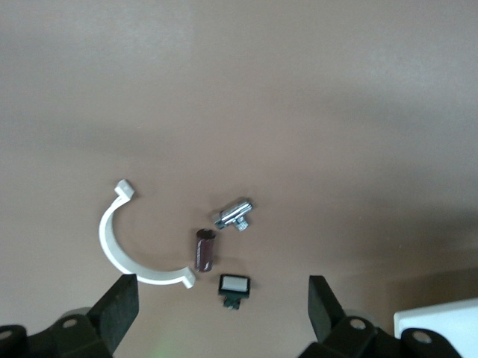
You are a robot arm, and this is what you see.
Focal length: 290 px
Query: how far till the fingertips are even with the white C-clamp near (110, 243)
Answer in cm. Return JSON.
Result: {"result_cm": 28.1}
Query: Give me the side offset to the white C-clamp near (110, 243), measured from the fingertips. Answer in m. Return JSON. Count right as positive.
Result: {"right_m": -0.195}
